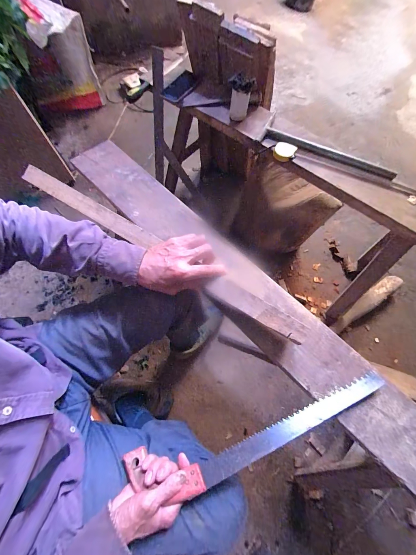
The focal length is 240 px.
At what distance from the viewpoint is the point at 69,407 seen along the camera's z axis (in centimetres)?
43.3

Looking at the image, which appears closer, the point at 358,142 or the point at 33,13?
the point at 33,13

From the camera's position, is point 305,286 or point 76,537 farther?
point 305,286

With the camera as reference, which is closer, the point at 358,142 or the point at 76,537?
the point at 76,537

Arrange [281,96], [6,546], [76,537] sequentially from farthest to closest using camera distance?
[281,96] → [76,537] → [6,546]

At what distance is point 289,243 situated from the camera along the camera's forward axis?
1036 mm

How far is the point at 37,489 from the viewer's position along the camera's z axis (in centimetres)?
35.7

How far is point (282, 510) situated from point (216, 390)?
1.265ft

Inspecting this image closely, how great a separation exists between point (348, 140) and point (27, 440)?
2.00 m

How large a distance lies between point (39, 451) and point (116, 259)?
1.014 ft

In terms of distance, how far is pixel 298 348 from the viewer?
0.48 m

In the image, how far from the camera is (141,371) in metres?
0.86

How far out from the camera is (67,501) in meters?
0.38

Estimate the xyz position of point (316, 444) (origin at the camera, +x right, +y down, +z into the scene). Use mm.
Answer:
(366, 561, 792)

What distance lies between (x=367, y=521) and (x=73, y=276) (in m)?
1.34

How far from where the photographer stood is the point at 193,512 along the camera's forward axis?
15.59 inches

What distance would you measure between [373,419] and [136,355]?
71.6cm

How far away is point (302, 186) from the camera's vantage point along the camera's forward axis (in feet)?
2.98

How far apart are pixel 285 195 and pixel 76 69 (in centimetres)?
128.6

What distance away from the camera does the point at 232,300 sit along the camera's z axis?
0.39m

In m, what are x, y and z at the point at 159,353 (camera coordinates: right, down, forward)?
(-0.180, 0.286, 0.879)

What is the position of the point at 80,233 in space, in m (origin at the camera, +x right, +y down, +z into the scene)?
(-0.219, -0.075, 0.403)

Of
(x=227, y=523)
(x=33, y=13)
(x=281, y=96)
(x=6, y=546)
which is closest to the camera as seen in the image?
(x=6, y=546)
